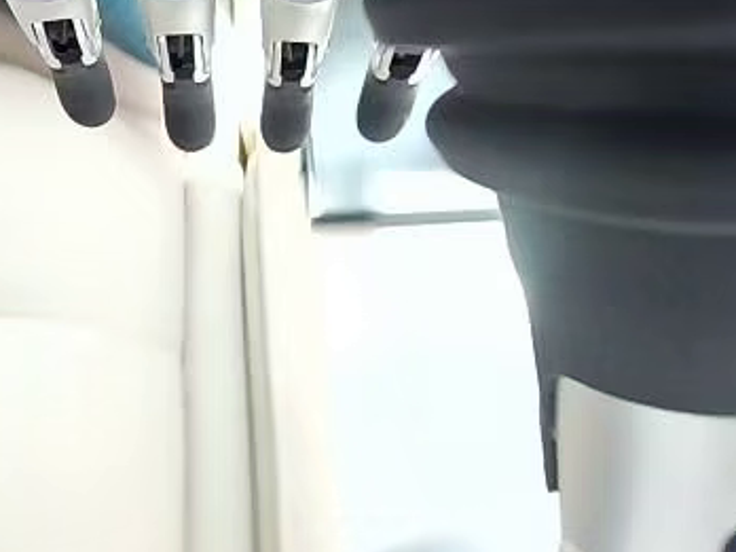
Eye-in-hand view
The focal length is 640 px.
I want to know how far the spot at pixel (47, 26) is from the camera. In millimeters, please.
135
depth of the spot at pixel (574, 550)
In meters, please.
0.081
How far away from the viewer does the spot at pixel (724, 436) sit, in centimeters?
7.1
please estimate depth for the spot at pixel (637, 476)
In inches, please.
3.0
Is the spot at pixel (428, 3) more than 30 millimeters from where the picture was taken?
yes
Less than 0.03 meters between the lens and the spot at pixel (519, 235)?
no
